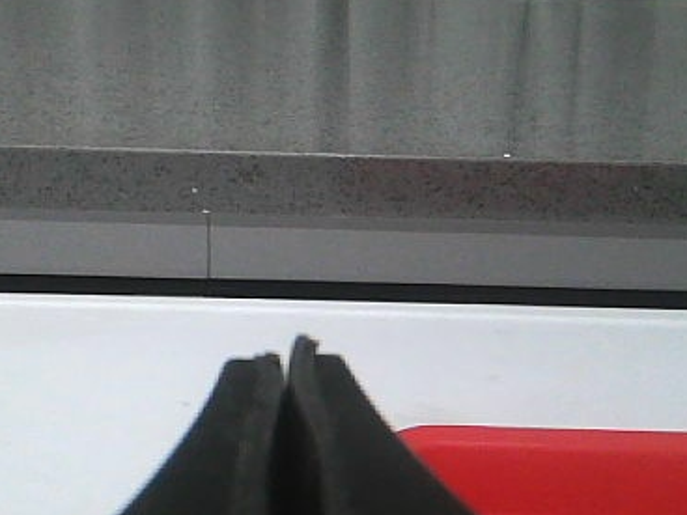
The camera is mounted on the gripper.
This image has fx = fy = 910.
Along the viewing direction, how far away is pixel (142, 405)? 18.3 in
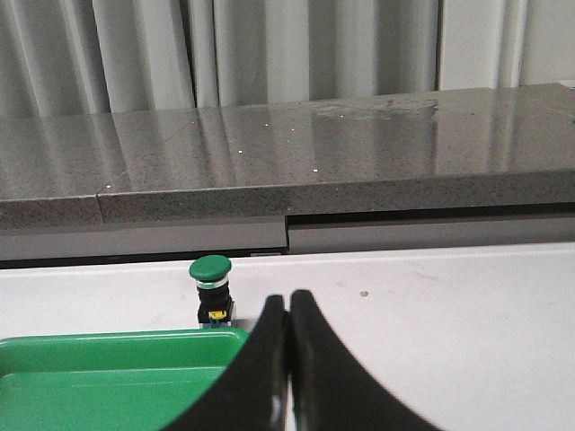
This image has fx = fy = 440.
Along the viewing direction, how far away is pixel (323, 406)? 2.6 in
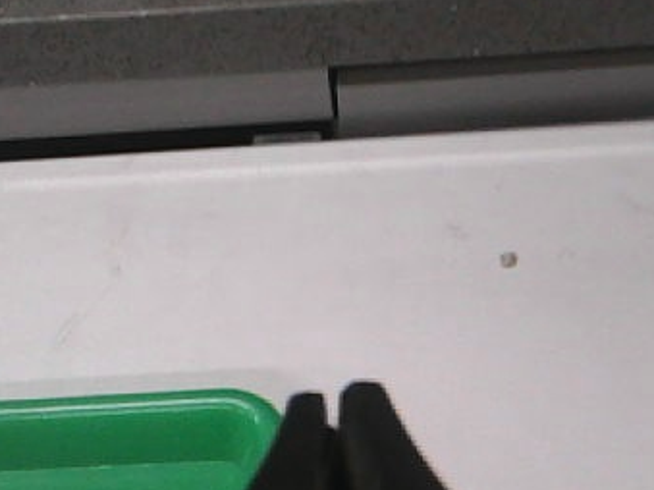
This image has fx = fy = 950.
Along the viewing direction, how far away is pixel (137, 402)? 15.8 in
